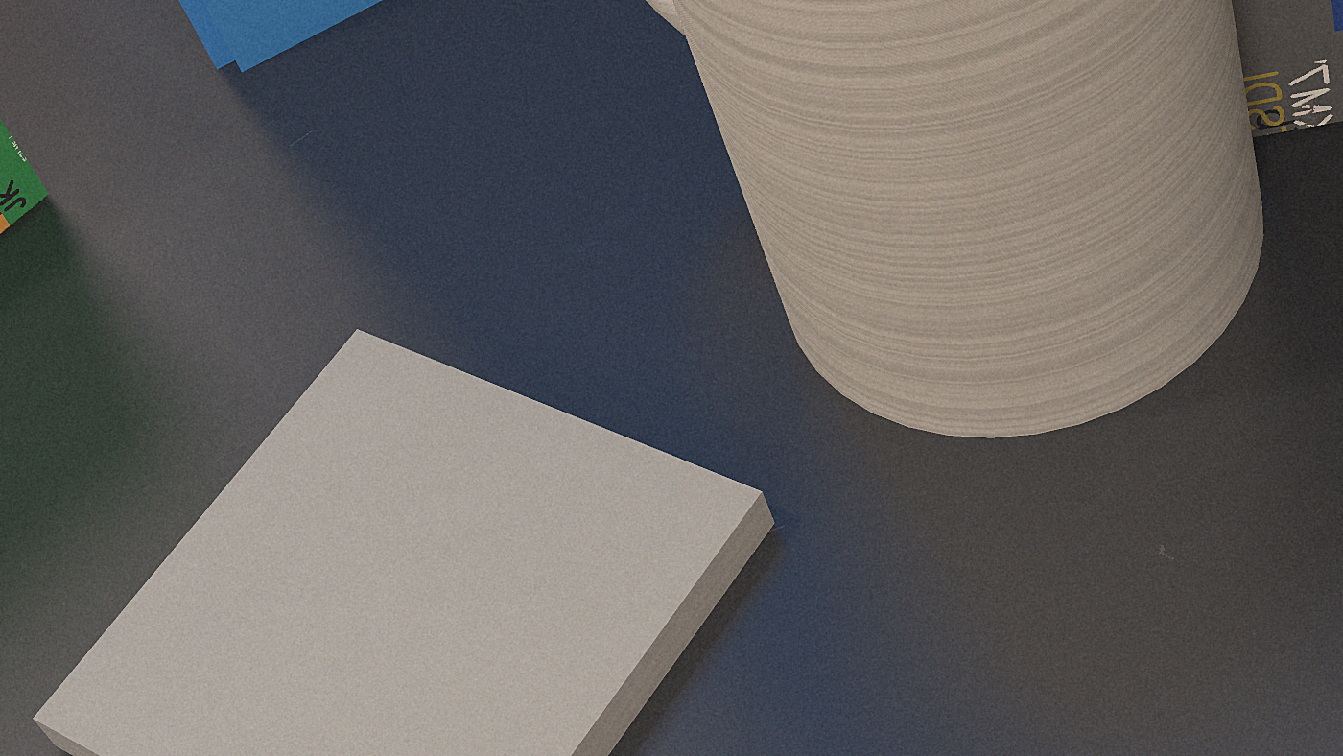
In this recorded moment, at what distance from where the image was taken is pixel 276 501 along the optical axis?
381mm

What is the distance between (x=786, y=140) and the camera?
0.33 meters

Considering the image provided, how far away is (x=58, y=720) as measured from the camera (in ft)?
1.20

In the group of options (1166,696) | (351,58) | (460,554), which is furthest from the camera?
(351,58)

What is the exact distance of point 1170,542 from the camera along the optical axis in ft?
1.13

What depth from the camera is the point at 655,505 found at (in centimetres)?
36.3

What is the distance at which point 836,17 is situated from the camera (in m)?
0.31

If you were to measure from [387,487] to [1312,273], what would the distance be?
5.15 inches

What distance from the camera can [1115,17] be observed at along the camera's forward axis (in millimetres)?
313

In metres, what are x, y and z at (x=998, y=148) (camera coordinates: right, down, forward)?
(0.039, -0.027, 0.321)

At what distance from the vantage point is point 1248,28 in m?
0.37

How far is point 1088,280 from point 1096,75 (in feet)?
0.11

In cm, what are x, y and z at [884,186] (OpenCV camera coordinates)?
(2.6, -2.3, 32.8)

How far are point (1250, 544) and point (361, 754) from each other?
11.7 centimetres

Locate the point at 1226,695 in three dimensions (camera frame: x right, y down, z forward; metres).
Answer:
(0.068, 0.039, 0.330)

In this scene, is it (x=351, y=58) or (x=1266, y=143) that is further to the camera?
(x=351, y=58)

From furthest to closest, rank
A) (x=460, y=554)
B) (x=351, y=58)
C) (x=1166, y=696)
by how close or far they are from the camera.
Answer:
(x=351, y=58) > (x=460, y=554) > (x=1166, y=696)

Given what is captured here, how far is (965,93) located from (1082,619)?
0.07 m

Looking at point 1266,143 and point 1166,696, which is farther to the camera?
point 1266,143

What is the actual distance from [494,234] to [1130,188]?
116 millimetres

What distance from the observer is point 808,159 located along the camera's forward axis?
0.33 m

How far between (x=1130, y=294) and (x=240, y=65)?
17.4cm
